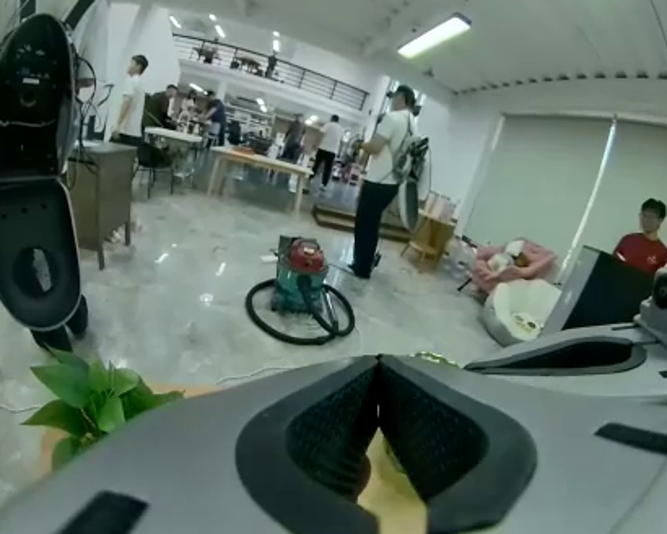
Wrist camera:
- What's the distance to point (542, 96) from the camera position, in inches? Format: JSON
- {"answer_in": 74.7}
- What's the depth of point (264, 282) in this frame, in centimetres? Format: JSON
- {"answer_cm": 185.5}
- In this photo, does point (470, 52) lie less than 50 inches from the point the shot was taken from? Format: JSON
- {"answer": false}
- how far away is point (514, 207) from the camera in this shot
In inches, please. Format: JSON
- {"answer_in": 102.6}
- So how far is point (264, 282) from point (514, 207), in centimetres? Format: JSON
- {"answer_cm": 310.0}
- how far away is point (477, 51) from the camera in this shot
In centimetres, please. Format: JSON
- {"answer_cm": 193.5}
